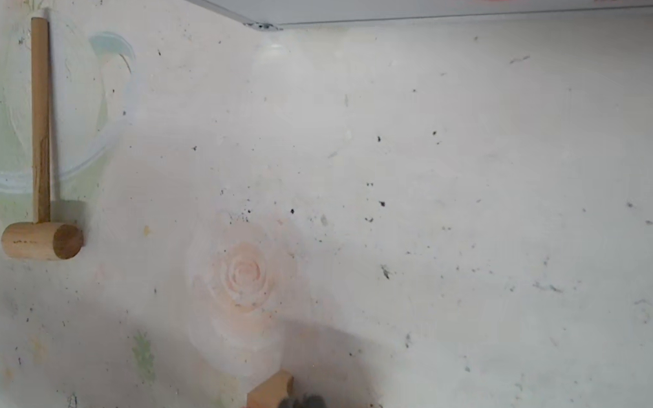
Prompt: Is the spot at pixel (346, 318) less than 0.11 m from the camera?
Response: no

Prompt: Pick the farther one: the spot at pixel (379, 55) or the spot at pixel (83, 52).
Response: the spot at pixel (83, 52)

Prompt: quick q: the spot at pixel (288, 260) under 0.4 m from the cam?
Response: yes

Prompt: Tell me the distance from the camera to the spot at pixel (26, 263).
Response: 0.373 m

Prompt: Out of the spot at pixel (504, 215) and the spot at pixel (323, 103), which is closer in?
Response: the spot at pixel (504, 215)

